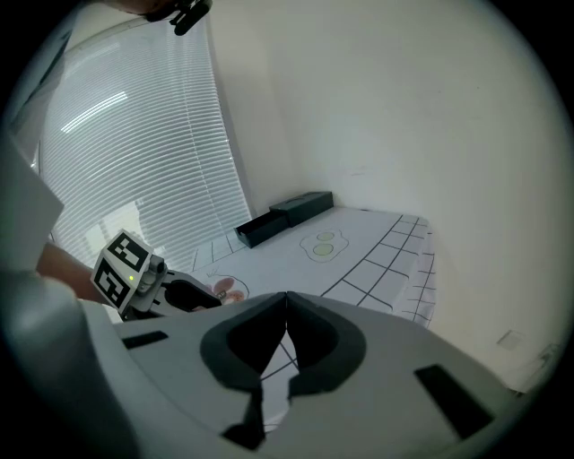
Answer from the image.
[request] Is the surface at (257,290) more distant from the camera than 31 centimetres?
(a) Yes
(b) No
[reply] (b)
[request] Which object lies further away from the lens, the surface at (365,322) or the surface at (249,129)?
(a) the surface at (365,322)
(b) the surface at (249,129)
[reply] (b)
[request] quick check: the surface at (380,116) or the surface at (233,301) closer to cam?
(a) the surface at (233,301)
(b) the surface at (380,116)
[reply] (a)
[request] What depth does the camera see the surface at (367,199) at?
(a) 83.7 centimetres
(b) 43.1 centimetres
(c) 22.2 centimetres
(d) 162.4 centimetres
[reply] (b)
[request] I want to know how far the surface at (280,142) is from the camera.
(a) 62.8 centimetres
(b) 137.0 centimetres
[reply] (a)
